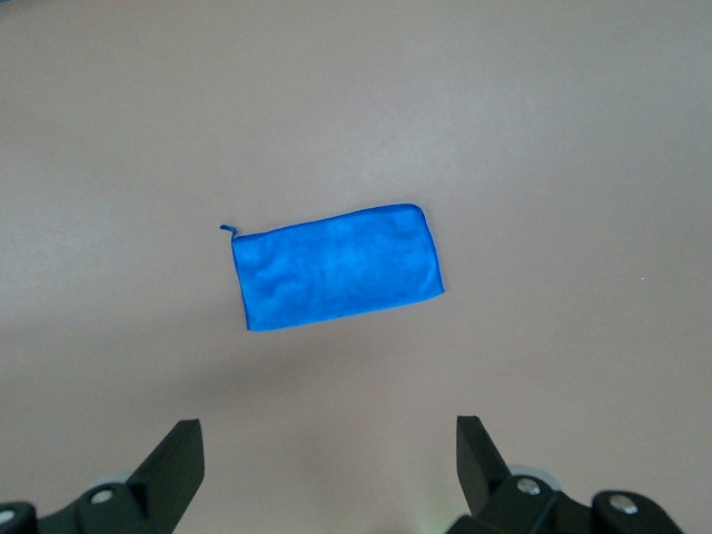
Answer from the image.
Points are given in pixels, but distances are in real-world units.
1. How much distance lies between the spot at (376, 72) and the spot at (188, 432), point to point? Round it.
It comes to 58 centimetres.
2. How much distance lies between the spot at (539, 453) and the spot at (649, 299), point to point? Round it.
It comes to 29 centimetres.
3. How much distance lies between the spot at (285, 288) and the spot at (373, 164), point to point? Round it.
It comes to 22 centimetres.
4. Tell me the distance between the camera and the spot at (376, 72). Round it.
I'd estimate 61 centimetres.
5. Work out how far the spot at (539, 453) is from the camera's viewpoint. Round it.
That's 68 centimetres.
